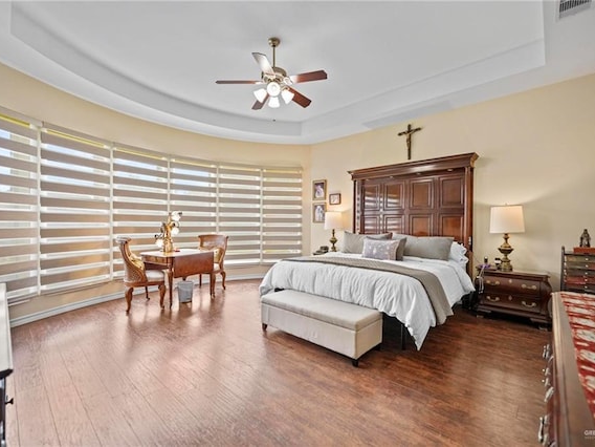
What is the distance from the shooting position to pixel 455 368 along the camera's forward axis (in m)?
2.33

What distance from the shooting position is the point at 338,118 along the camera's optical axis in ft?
16.7

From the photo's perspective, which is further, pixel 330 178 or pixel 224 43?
pixel 330 178

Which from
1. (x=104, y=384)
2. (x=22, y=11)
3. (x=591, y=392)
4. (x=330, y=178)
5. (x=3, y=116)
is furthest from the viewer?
(x=330, y=178)

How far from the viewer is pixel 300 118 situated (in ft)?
17.8

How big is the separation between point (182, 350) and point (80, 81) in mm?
3434

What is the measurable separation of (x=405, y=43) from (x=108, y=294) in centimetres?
540

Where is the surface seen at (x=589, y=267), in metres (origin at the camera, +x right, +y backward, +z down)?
(3.09, -2.86, 0.46)

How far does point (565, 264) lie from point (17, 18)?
6.10 metres

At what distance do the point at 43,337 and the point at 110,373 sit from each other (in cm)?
135

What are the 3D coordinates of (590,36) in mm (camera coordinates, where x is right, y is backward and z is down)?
(2730, -2515, -1742)

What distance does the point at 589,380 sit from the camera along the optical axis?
764mm

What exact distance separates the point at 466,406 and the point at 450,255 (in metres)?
2.39

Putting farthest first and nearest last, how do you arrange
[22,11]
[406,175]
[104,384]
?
[406,175] > [22,11] > [104,384]

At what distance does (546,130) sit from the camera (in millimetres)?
3465

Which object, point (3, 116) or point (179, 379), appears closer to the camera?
point (179, 379)

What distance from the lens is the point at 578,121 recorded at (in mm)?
3247

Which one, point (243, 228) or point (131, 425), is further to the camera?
point (243, 228)

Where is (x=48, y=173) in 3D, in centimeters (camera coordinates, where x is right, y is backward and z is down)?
(-317, -375, -64)

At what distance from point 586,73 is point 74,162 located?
658cm

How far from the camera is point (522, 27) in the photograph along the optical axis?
280 centimetres

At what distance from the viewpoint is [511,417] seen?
1.74m

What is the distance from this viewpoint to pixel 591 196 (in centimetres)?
317
